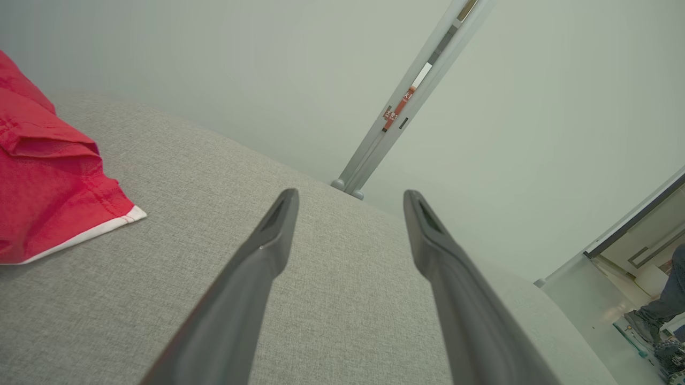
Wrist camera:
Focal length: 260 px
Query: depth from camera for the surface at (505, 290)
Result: 0.502m.
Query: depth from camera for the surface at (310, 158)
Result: 0.758m.
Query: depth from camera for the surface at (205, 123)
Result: 0.693m.
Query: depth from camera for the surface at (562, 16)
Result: 0.597m.
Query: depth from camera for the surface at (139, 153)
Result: 0.290m.
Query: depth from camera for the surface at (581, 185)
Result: 0.821m.
